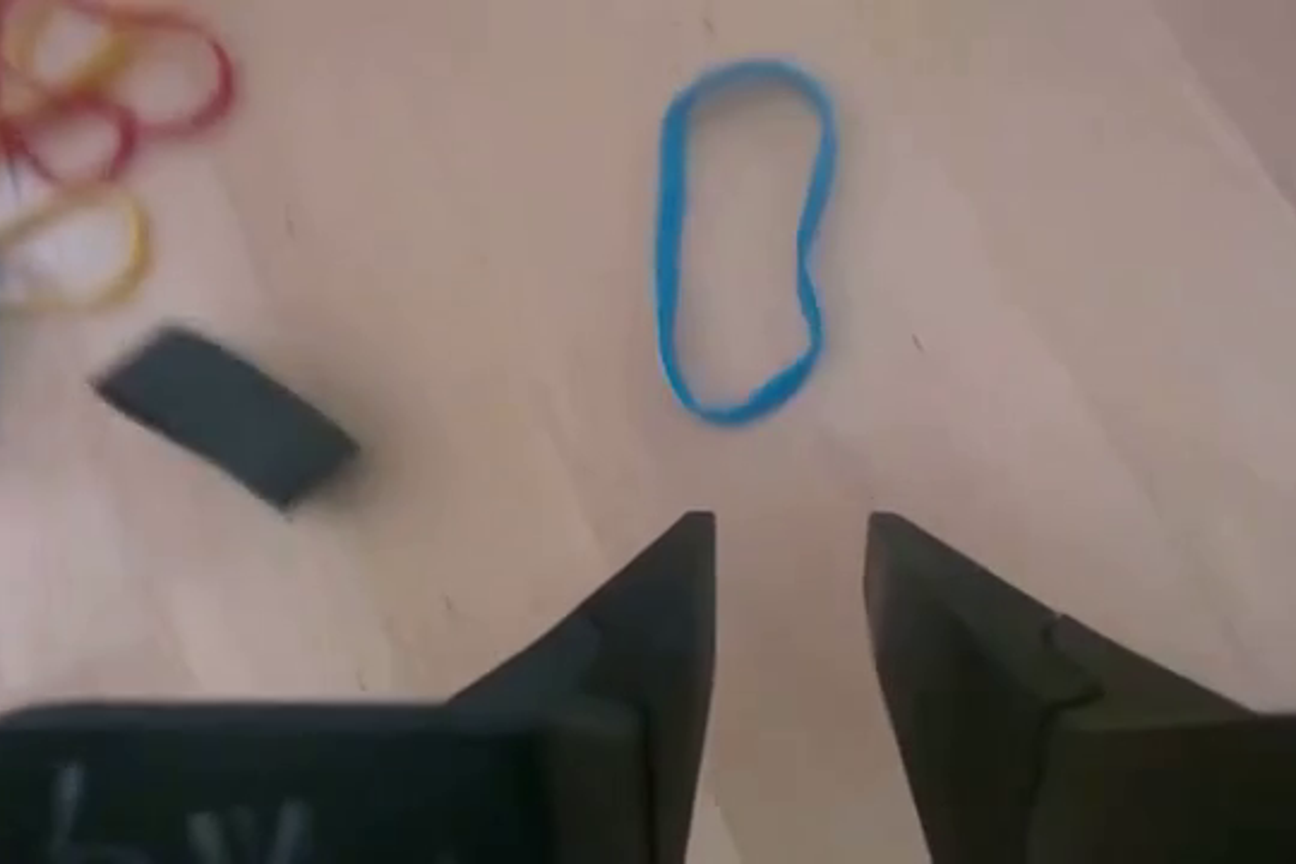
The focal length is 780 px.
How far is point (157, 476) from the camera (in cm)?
17.2
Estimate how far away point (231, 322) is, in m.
0.173
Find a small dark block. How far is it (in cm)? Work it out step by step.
Pixel: (183, 385)
Endpoints: (202, 456), (256, 368)
Apparent size = √((256 - 202)² + (456 - 368)²) = 103 px
Actual size ≈ 1.9 cm
Depth = focal length · actual size / apparent size = 780 · 1.9 / 103 = 14.4 cm
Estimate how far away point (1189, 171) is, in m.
0.139
